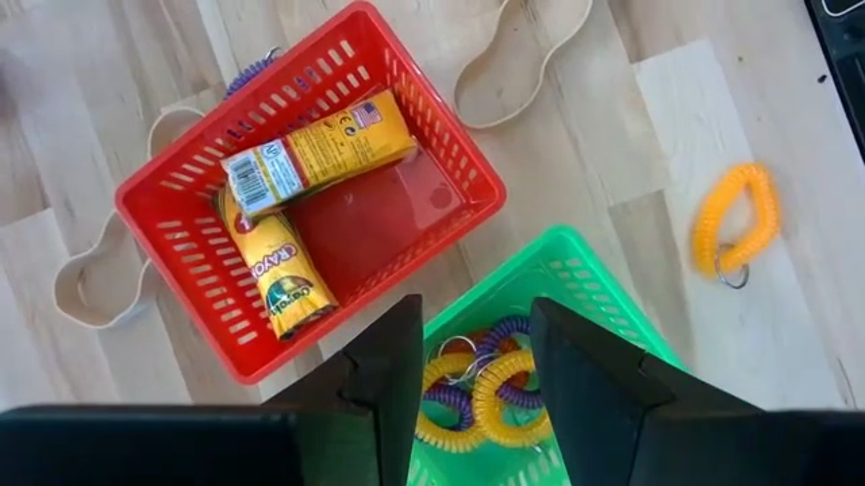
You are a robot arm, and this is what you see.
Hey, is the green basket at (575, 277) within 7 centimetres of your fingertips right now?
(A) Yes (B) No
B
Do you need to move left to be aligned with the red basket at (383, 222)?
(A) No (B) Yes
B
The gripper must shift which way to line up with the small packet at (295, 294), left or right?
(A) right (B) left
B
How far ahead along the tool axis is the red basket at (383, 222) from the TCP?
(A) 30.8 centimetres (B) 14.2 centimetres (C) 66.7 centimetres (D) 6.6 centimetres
B
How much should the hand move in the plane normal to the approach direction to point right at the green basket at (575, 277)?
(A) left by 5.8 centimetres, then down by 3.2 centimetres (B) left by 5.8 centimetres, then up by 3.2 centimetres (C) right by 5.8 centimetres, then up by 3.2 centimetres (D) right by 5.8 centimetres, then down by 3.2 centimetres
D
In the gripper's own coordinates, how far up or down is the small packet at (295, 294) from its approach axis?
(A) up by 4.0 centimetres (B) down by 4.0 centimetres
B
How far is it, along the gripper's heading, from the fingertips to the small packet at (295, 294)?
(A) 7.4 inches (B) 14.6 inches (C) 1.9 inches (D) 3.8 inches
D
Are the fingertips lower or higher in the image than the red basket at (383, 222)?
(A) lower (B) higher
A
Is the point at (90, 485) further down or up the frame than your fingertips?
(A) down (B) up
A
